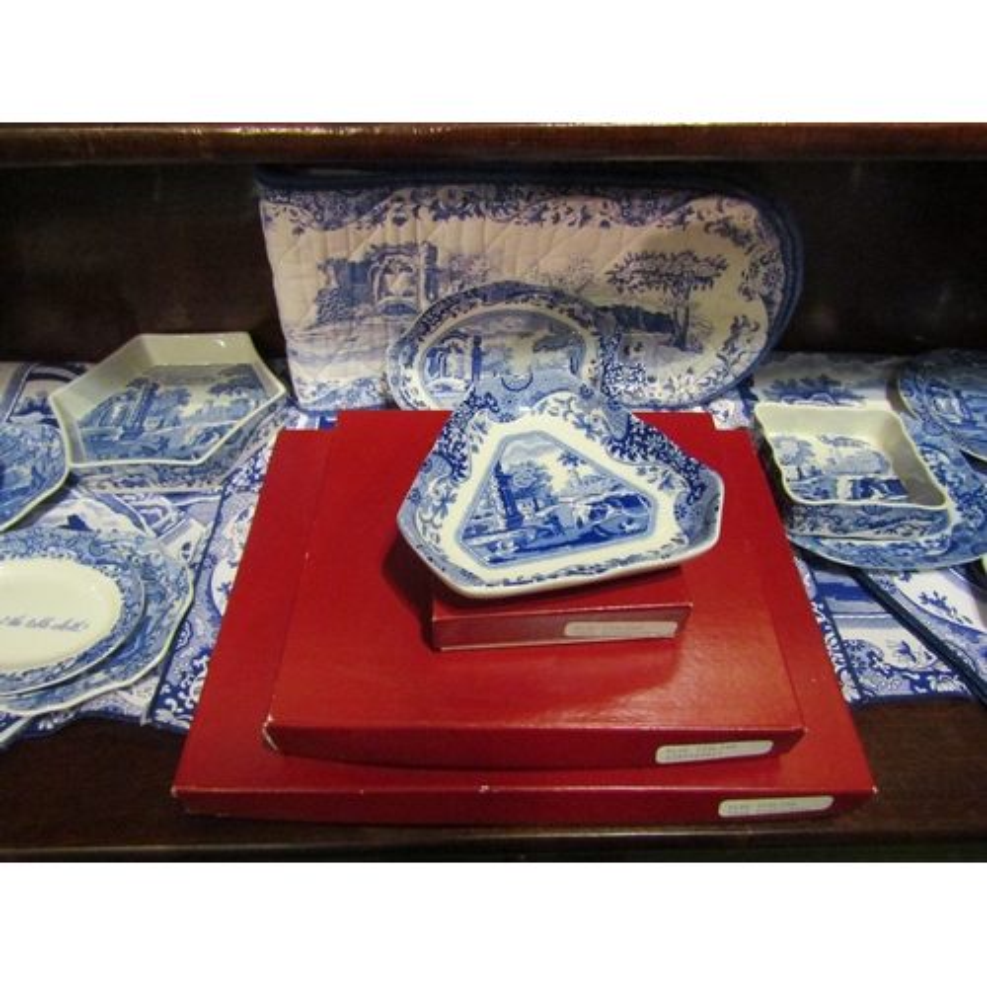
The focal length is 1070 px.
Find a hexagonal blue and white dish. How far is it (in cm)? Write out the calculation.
Location: (555, 490)
Opposite edges: (409, 494), (721, 490)
Apparent size = sqrt((721 - 409)^2 + (494 - 490)^2) = 312 px
Real size ≈ 19.6 cm
Distance = focal length * real size / apparent size = 1070 * 19.6 / 312 = 67.2 cm
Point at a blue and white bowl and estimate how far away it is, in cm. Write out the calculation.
Location: (168, 413)
Opposite edges: (66, 441), (281, 383)
Apparent size = sqrt((281 - 66)^2 + (441 - 383)^2) = 223 px
Real size ≈ 16.9 cm
Distance = focal length * real size / apparent size = 1070 * 16.9 / 223 = 81.1 cm
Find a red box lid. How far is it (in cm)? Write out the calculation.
Location: (482, 794)
Opposite edges: (204, 687), (861, 759)
Apparent size = sqrt((861 - 204)^2 + (759 - 687)^2) = 661 px
Real size ≈ 37.8 cm
Distance = focal length * real size / apparent size = 1070 * 37.8 / 661 = 61.2 cm
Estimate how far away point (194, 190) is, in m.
0.781
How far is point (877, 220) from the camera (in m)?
0.817
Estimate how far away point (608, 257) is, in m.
0.781
